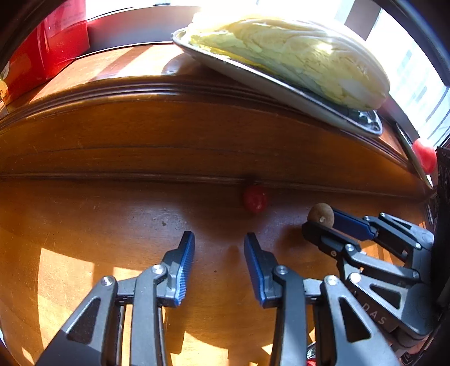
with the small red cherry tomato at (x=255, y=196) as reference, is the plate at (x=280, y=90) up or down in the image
Up
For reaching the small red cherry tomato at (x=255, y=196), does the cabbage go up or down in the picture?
Down
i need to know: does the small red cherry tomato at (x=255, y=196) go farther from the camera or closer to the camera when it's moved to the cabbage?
Closer
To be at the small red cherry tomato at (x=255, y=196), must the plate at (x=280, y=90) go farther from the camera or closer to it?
Farther
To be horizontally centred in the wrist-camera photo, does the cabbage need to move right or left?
Left
